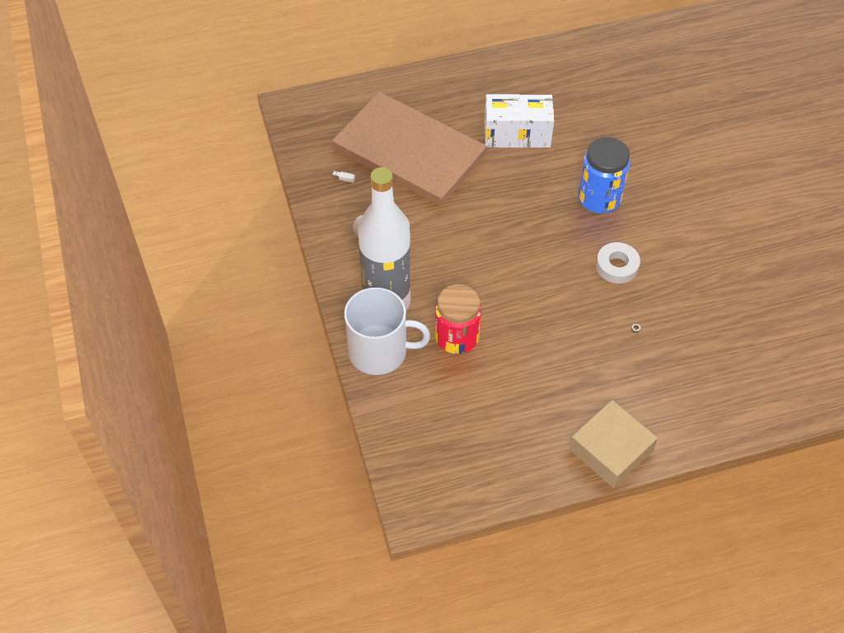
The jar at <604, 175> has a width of 0.07 m.
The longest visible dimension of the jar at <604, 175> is 0.13 m.
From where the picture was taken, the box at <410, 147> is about 2.00 m away.
